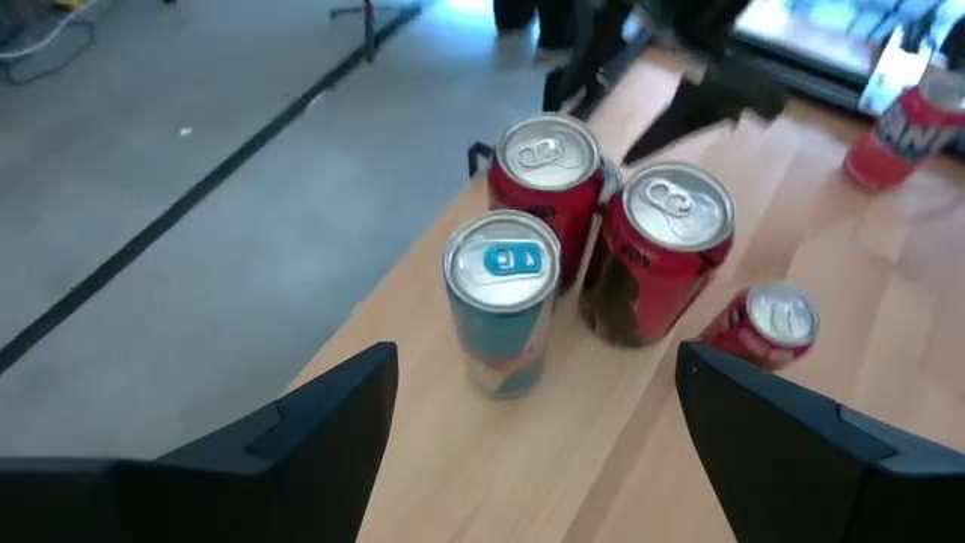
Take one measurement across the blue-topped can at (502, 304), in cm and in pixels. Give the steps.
True size ≈ 4.4 cm
Endpoints: (450, 304), (552, 304)
Size in pixels = 552 − 450 = 102 px
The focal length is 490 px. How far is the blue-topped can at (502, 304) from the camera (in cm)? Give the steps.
Distance from the camera = focal length × true size / size in pixels = 490 × 4.4 / 102 = 21.1 cm
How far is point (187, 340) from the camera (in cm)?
137.1
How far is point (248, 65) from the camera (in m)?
1.97
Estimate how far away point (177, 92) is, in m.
1.90
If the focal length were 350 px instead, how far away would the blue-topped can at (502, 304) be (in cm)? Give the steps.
Distance from the camera = focal length × true size / size in pixels = 350 × 4.4 / 102 = 15.1 cm
